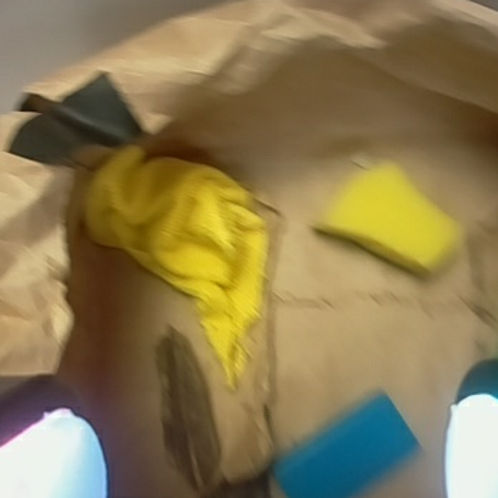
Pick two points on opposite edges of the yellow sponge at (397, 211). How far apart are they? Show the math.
Actual size ~ 3.8 cm
Opposite edges: (377, 256), (411, 182)
Size in pixels = sqrt((411 - 377)**2 + (256 - 182)**2) = 81 px
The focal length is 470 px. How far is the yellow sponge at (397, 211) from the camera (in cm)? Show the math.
Distance = focal length * actual size / size in pixels = 470 * 3.8 / 81 = 22.0 cm
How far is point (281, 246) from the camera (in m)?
0.238
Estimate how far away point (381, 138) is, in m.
0.241
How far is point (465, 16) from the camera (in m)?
0.153
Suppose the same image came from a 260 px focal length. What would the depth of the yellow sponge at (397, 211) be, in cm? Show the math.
Distance = focal length * actual size / size in pixels = 260 * 3.8 / 81 = 12.2 cm
